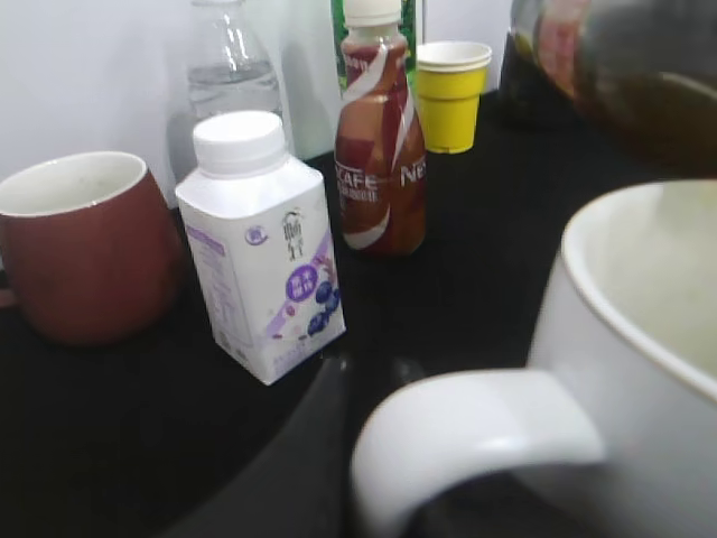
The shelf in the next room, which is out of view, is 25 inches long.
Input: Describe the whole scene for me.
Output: Several drink containers and cups stand on a black surface in front of a pale wall. There is a dark red mug, a white carton with a purple design, a brown bottle and a yellow cup, with a clear bottle behind them. A white cup with a rounded handle is very close to the camera on the right.
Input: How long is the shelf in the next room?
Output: The shelf in the next room is 25 inches long.
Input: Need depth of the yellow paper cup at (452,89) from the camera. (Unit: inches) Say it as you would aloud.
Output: nineteen inches
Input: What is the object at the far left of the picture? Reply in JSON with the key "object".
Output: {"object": "dark red mug"}
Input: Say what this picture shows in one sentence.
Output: It shows a close view of cups, bottles and a drink carton on a black surface.
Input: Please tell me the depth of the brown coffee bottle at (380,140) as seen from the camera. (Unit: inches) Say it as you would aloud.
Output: thirteen inches
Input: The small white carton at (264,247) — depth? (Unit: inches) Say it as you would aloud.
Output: nine inches
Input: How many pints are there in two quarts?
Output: Four pints
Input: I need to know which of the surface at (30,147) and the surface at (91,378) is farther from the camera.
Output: the surface at (30,147)
